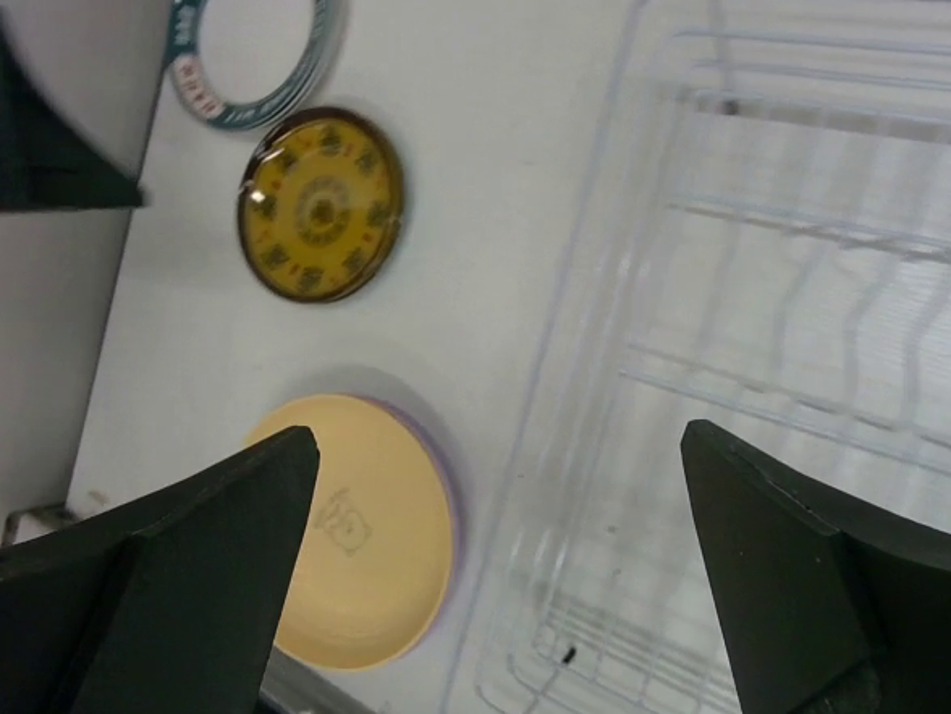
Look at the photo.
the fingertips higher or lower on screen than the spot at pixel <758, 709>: higher
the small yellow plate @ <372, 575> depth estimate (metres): 0.47
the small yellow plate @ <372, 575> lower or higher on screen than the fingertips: lower
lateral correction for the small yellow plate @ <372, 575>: left
